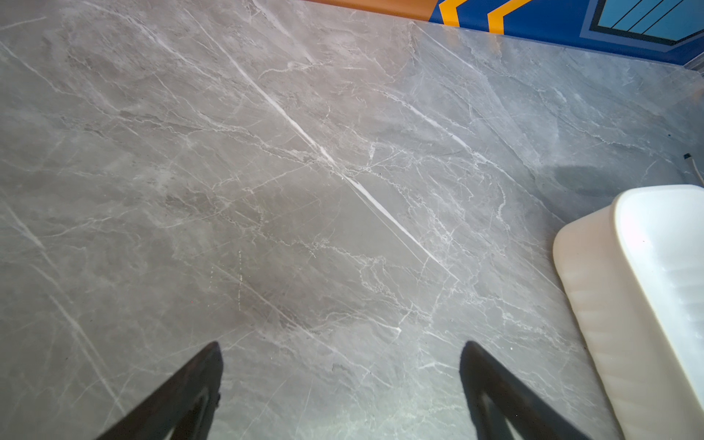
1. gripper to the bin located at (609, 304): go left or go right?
right
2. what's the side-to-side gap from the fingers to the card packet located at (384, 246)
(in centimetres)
Not in frame.
